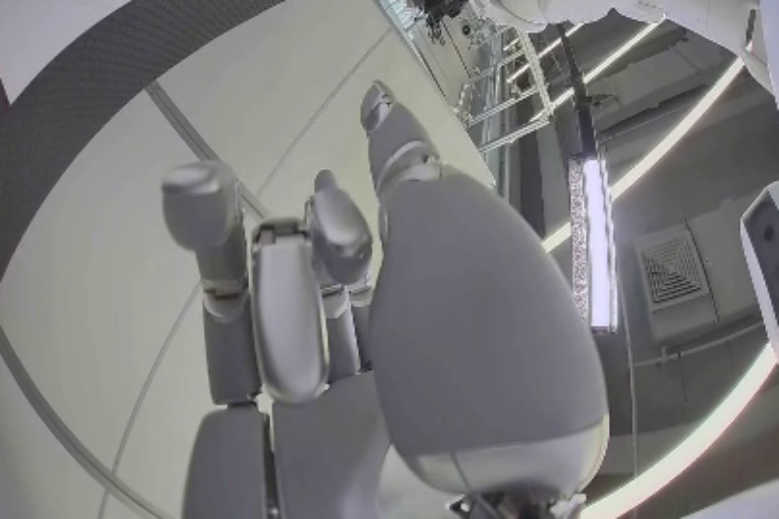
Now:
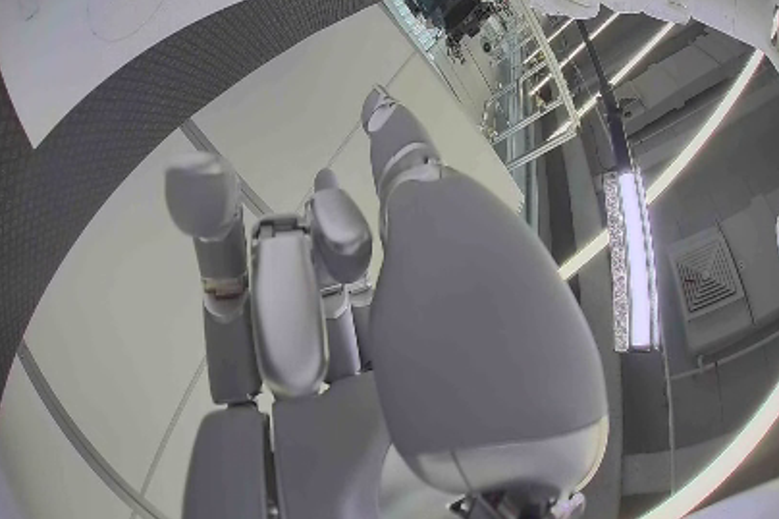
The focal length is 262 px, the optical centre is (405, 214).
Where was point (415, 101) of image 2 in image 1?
[393, 81]
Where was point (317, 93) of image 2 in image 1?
[290, 63]
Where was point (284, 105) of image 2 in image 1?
[256, 73]
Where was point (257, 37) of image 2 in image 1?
[224, 1]
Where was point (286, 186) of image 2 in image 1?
[255, 155]
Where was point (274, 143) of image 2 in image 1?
[244, 112]
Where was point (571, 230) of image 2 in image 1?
[542, 218]
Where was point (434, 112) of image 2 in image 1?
[407, 90]
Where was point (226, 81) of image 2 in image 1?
[192, 44]
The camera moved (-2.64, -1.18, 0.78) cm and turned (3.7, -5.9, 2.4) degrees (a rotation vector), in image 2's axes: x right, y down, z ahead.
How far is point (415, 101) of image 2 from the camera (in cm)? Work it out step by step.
Match in image 1: (393, 81)
Lens distortion: too large to triangulate
Depth by eye ~ 141.3 cm
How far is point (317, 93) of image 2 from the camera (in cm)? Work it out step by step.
Match in image 1: (290, 63)
Lens distortion: too large to triangulate
Depth by eye ~ 116.2 cm
